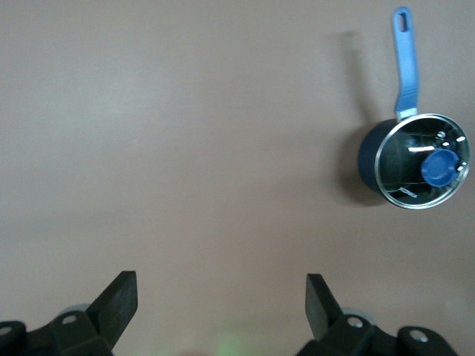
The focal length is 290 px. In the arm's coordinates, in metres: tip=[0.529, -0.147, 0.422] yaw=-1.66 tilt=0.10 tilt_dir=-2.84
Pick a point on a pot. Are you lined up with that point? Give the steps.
Pot: at (372, 159)
Spot straight below the gripper: (226, 173)
Gap right in the picture ≈ 0.263 m
Gap up in the picture ≈ 0.030 m
Picture right, in the arm's axes = (cos(yaw), sin(yaw)) = (cos(-1.66), sin(-1.66)) = (-0.089, -0.996)
Picture up, in the arm's axes = (-sin(yaw), cos(yaw)) = (0.996, -0.089)
Move = gap right × picture right + gap up × picture up = 0.263 × (-0.089, -0.996) + 0.030 × (0.996, -0.089) = (0.006, -0.265) m
Target = tip + move = (0.529, -0.147) + (0.006, -0.265) = (0.535, -0.412) m
Distance to move = √(0.006² + (-0.265)²) = 0.265 m
Lined up (within 0.02 m)? 0.265 ≥ 0.02, so no
